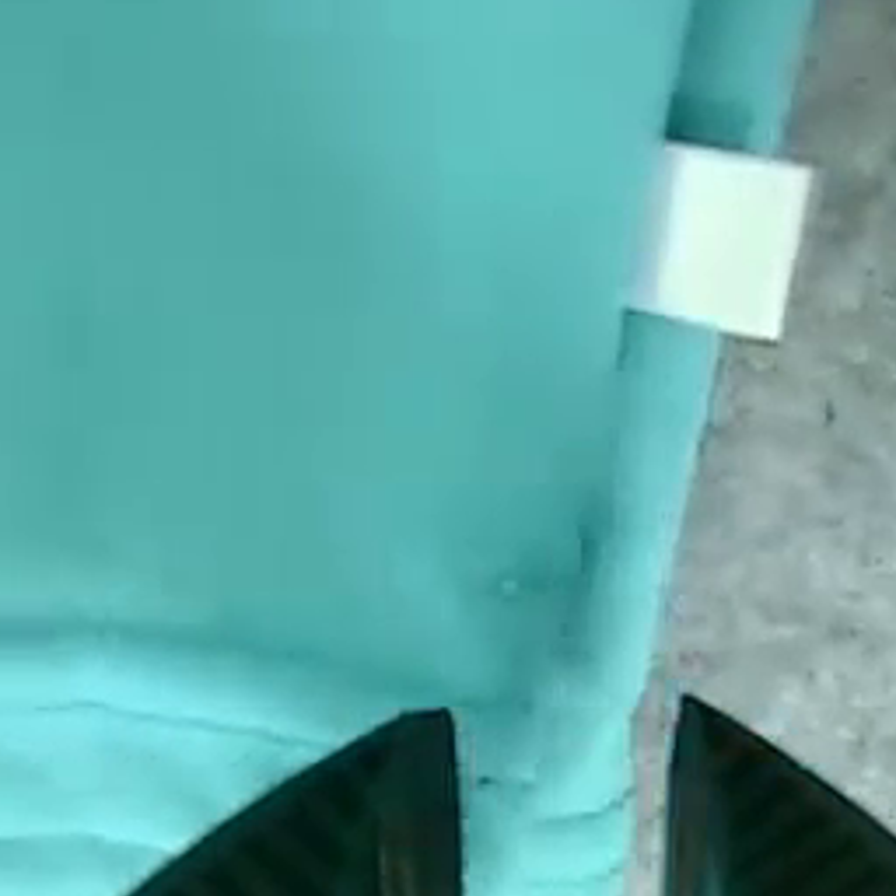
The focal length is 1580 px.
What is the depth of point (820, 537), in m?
0.14
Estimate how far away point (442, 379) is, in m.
0.13
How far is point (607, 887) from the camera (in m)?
0.15
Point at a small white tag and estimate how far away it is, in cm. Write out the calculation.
Position in the image: (726, 239)
Endpoints: (701, 326), (736, 151)
Span in pixels = sqrt((736 - 701)**2 + (326 - 151)**2) = 178 px
True span ~ 1.4 cm
Distance from the camera = focal length * true span / span in pixels = 1580 * 1.4 / 178 = 12.4 cm
